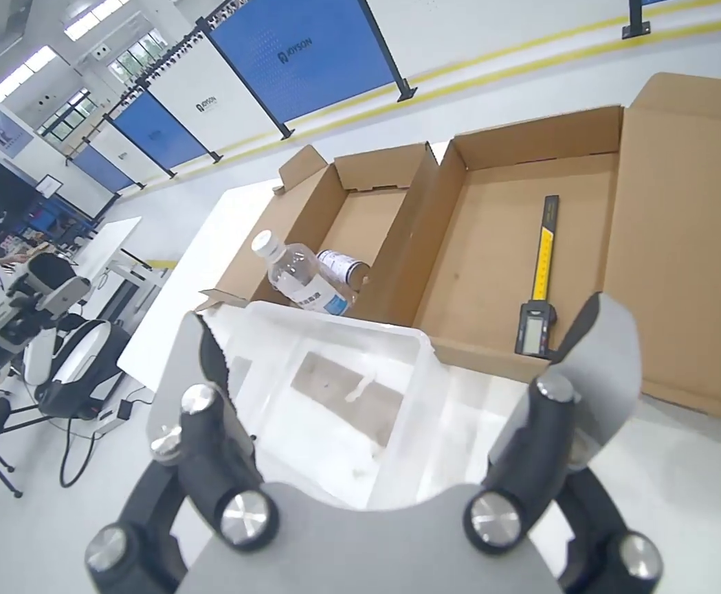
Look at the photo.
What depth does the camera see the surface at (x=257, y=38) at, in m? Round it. 2.6
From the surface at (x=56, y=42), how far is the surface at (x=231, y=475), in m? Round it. 7.8
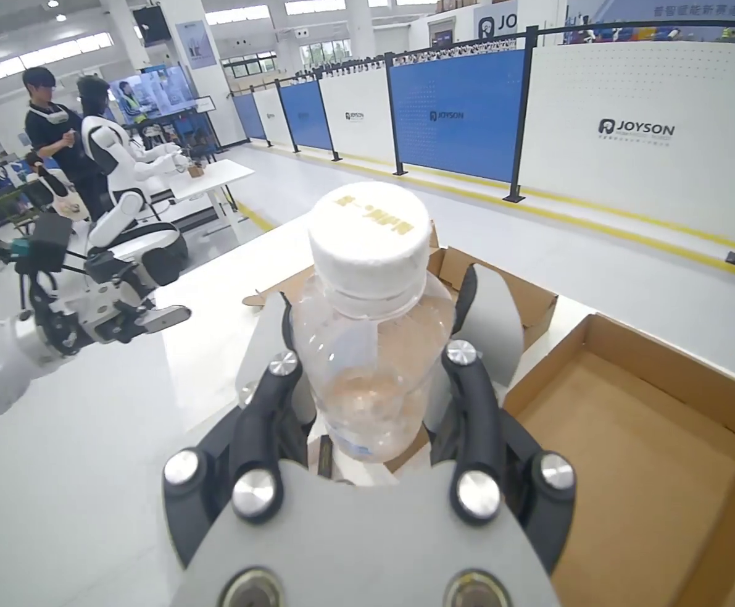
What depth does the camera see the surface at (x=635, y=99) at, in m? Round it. 1.5
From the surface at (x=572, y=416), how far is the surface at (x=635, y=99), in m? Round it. 2.1
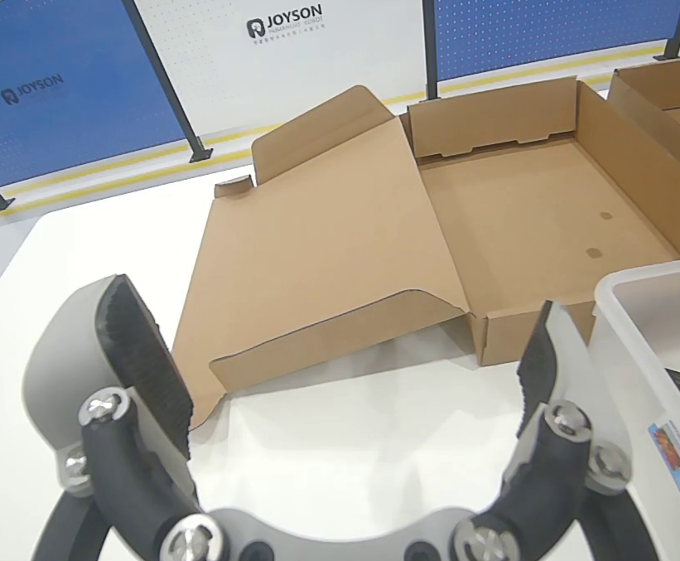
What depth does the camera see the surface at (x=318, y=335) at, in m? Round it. 0.3
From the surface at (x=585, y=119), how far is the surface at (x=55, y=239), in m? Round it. 0.7
